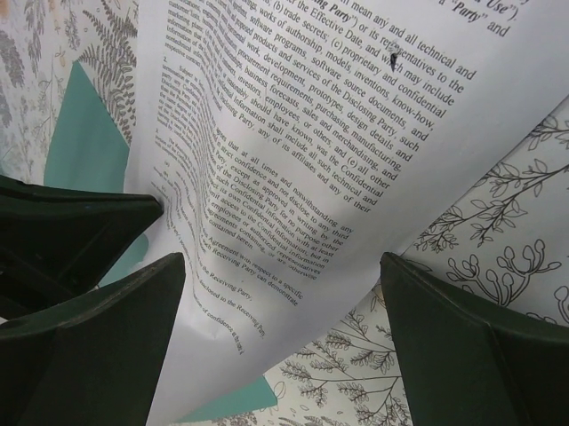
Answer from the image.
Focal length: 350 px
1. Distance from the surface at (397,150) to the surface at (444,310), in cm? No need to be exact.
6 centimeters
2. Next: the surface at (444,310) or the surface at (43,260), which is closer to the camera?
the surface at (444,310)
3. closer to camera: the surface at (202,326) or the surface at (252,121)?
the surface at (252,121)
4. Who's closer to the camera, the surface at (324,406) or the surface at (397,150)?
the surface at (397,150)
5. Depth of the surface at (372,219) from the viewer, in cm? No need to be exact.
14 centimeters
